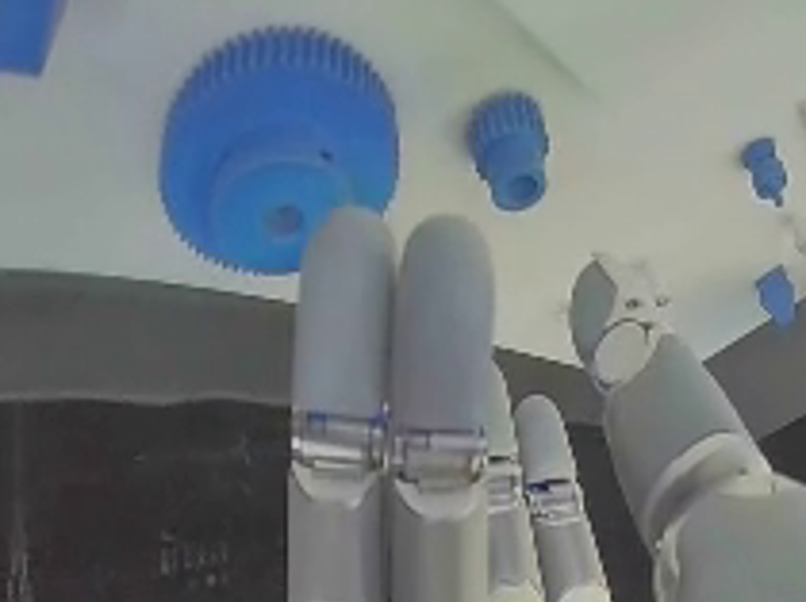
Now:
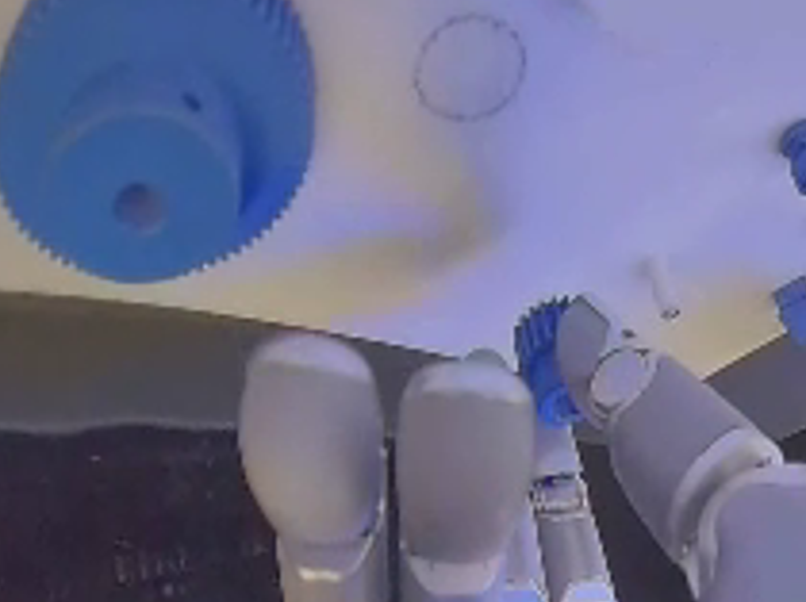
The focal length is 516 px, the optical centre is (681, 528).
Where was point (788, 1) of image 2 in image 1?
[732, 57]
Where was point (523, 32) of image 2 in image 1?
[541, 98]
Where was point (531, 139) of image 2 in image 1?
[548, 171]
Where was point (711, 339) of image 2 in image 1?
[705, 323]
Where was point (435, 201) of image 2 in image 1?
[477, 218]
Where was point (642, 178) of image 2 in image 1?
[633, 194]
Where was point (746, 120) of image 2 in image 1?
[711, 144]
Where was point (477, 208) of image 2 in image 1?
[508, 223]
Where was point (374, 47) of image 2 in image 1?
[438, 113]
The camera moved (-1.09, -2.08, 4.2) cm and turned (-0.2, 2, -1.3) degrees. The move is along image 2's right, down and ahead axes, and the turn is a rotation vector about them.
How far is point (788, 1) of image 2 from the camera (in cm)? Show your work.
Match in image 1: (732, 57)
Lens distortion: too large to triangulate
Depth by eye: about 9.6 cm
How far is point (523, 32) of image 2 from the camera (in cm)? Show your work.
Match in image 1: (541, 98)
Lens distortion: too large to triangulate
Depth by eye: about 8.4 cm
